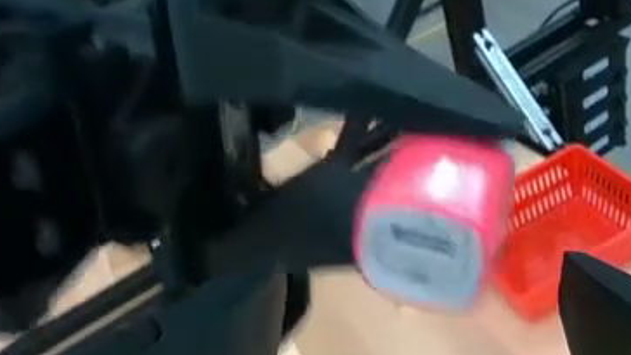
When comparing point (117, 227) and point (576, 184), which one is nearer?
point (117, 227)

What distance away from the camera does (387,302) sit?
0.53 metres

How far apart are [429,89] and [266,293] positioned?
6.5cm

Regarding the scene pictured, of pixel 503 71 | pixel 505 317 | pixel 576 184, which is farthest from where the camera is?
pixel 503 71

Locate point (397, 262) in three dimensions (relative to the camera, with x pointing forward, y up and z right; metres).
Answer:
(0.123, -0.019, 0.018)

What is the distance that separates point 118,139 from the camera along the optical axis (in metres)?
0.15

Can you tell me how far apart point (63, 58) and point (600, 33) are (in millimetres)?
757

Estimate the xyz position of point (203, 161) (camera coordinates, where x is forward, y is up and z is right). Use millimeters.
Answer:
(162, 4, -31)

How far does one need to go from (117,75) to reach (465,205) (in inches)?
3.63

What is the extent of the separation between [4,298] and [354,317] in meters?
0.42

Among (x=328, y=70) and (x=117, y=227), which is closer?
(x=328, y=70)

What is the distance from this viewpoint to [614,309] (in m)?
0.08

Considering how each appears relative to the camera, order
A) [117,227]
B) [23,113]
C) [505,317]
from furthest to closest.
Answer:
1. [505,317]
2. [117,227]
3. [23,113]

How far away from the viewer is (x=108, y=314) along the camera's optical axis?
24.61 inches

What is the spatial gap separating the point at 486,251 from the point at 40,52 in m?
0.11

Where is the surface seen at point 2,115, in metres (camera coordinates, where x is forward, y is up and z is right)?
(0.123, 0.013, -0.065)

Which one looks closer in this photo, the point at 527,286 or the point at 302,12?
the point at 302,12

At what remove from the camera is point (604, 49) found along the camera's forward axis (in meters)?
0.73

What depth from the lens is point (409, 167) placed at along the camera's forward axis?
0.409ft

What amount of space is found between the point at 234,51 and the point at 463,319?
0.41m

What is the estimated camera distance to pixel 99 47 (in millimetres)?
143

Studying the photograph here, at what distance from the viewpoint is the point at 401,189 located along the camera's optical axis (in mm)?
119

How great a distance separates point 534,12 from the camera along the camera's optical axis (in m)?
2.70
